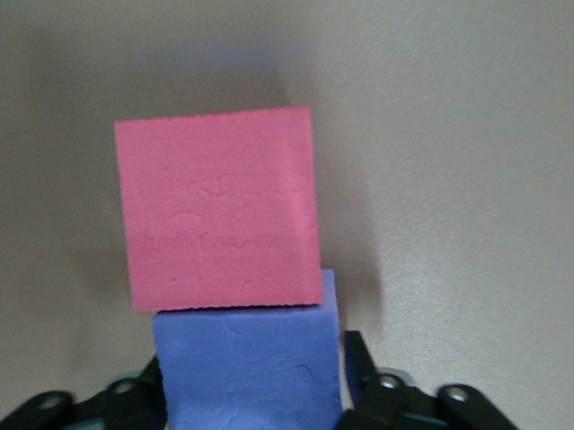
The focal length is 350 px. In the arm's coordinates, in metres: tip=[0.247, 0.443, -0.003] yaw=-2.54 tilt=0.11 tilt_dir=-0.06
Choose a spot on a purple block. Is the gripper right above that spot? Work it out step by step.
Purple block: pixel (247, 367)
Where the gripper would land: (266, 342)
Gap right in the image: about 0.001 m
Gap up in the image: about 0.012 m (measured parallel to the ground, though from here the point appears below the landing spot)
Image right, in the arm's axes = (cos(yaw), sin(yaw)) = (cos(-2.54), sin(-2.54)) = (-0.824, -0.566)
Image up, in the arm's axes = (-sin(yaw), cos(yaw)) = (0.566, -0.824)
Move = gap right * image right + gap up * image up = 0.001 * (-0.824, -0.566) + 0.012 * (0.566, -0.824) = (0.006, -0.010) m
Goal = tip + move = (0.247, 0.443) + (0.006, -0.010) = (0.253, 0.433) m
Length of the move = sqrt(0.006^2 + (-0.010)^2) = 0.012 m
Lined up (within 0.02 m)? 0.012 < 0.02, so yes
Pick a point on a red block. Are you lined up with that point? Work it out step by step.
Red block: pixel (221, 205)
Where the gripper would land: (266, 342)
Gap right in the image: about -0.005 m
Gap up in the image: about 0.065 m
Image right, in the arm's axes = (cos(yaw), sin(yaw)) = (cos(-2.54), sin(-2.54)) = (-0.824, -0.566)
Image up, in the arm's axes = (-sin(yaw), cos(yaw)) = (0.566, -0.824)
Move = gap right * image right + gap up * image up = -0.005 * (-0.824, -0.566) + 0.065 * (0.566, -0.824) = (0.041, -0.051) m
Goal = tip + move = (0.247, 0.443) + (0.041, -0.051) = (0.288, 0.392) m
Length of the move = sqrt(0.041^2 + (-0.051)^2) = 0.065 m
Lined up (within 0.02 m)? 0.065 >= 0.02, so no
